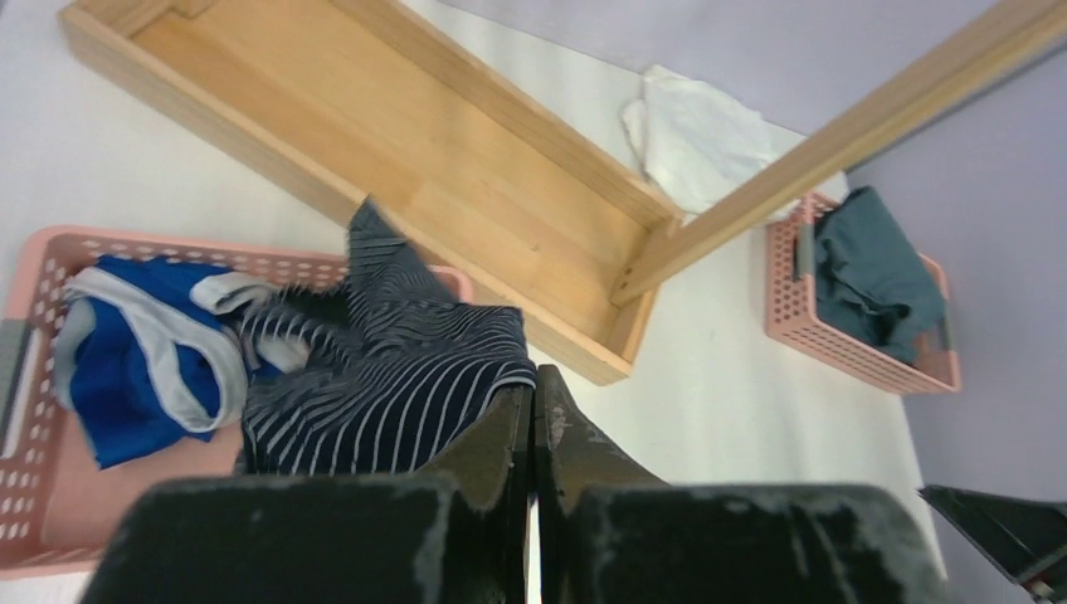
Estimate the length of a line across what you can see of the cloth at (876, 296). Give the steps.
True span ≈ 22.3 cm
Edge pixels: (823, 217), (915, 355)
Span in pixels = √((915 − 823)² + (355 − 217)²) = 166 px
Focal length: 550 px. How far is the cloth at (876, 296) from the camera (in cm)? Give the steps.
Depth = focal length × true span ÷ span in pixels = 550 × 22.3 ÷ 166 = 73.9 cm
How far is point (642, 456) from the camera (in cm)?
58.2
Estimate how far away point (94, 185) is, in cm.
43.5
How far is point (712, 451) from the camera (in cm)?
62.6
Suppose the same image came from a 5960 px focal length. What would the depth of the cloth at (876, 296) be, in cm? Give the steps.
Depth = focal length × true span ÷ span in pixels = 5960 × 22.3 ÷ 166 = 800.7 cm
